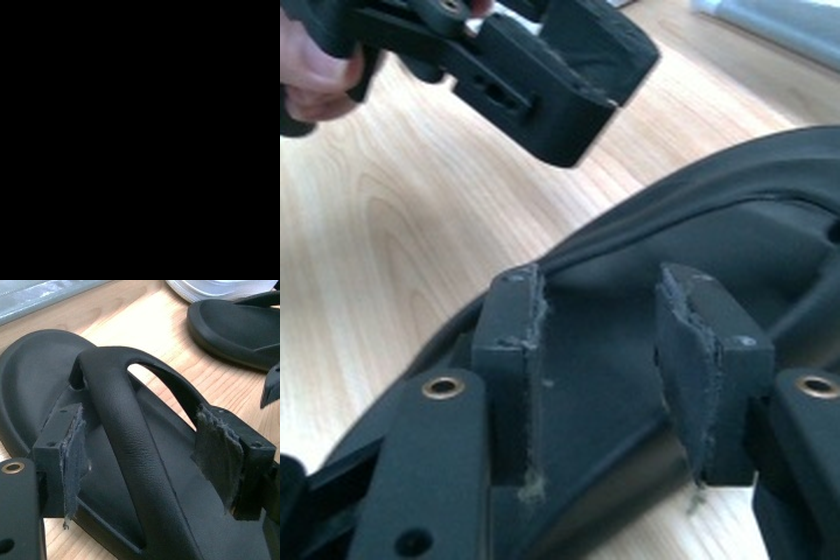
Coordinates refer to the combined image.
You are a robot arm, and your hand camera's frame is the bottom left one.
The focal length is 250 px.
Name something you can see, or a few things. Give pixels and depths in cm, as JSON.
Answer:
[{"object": "strap", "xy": [119, 391], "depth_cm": 12.1}]

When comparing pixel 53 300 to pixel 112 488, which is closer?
pixel 112 488

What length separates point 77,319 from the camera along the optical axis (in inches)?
9.68

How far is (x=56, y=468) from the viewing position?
7.2 centimetres

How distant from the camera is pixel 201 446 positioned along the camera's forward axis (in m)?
0.111

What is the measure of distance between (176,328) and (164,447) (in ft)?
0.542

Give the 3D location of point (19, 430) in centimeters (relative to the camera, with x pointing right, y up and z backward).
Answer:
(-7.8, -0.6, -15.7)

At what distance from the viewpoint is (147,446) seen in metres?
0.101

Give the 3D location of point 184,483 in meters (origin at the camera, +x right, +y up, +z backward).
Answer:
(0.031, -0.045, -0.184)

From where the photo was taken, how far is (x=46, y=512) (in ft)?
0.246

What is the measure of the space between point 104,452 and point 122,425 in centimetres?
7.0

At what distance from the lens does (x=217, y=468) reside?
9.5 centimetres

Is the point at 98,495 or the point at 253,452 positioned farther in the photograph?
the point at 98,495

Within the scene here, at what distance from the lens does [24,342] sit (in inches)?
7.44

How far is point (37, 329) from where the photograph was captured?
22.1cm

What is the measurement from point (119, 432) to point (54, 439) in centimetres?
3.5

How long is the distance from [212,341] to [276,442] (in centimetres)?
12.4
